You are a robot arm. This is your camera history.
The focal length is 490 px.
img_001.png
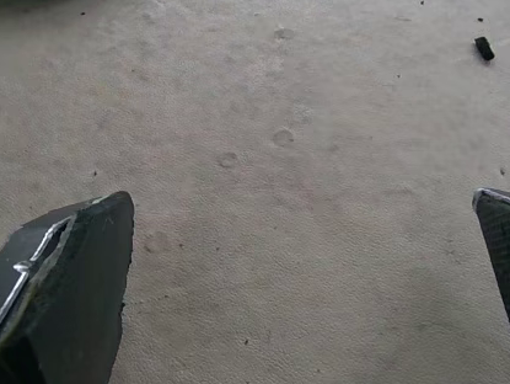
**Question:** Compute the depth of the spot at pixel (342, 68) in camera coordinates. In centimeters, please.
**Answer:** 14.4 centimetres

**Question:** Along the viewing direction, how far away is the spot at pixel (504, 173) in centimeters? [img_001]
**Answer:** 13.0 centimetres

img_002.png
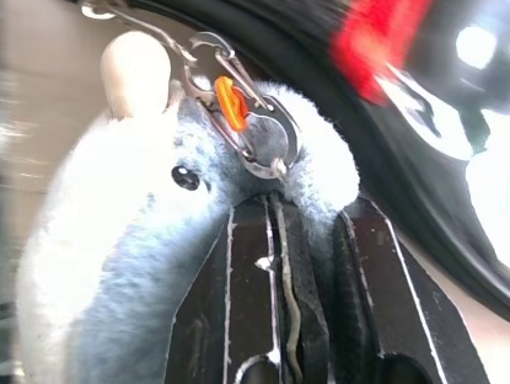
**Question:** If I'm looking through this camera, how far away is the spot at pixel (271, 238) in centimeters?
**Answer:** 7.7 centimetres

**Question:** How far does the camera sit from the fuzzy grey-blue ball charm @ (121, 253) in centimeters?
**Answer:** 8.4 centimetres

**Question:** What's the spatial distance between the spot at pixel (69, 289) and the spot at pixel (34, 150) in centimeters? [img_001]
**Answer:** 6.5 centimetres

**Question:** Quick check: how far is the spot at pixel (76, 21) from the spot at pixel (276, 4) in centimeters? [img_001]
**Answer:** 6.3 centimetres

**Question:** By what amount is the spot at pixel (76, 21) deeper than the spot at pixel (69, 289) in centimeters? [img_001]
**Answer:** 7.5 centimetres

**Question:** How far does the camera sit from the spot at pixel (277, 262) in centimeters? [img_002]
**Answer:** 7.2 centimetres

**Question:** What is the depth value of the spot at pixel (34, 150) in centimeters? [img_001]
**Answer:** 12.0 centimetres

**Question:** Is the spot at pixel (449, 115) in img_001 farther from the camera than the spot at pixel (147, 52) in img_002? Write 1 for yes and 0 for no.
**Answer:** 1

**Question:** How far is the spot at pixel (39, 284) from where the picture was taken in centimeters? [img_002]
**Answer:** 8.5 centimetres

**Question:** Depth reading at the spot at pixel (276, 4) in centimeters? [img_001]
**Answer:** 15.4 centimetres

